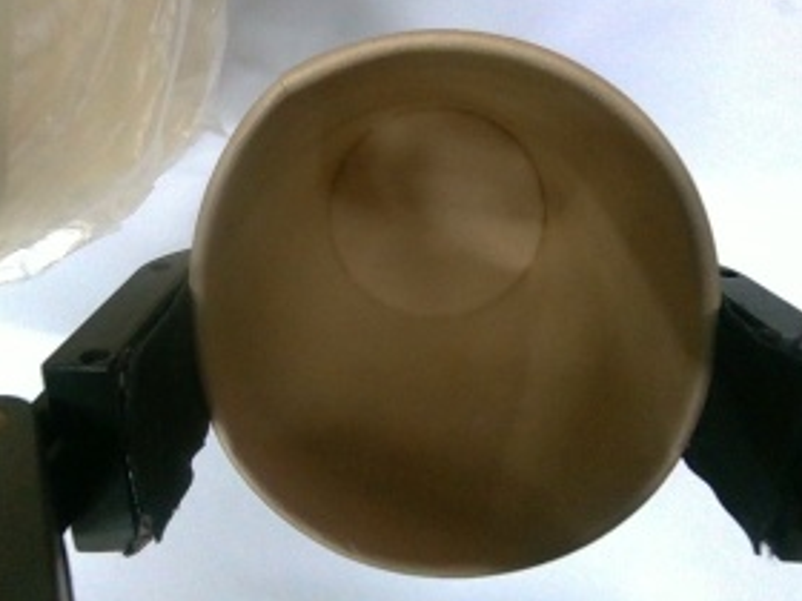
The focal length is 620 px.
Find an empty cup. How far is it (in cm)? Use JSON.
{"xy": [451, 304], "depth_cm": 15.1}
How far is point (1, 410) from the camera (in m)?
0.07
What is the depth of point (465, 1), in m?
0.21
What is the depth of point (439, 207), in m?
0.14
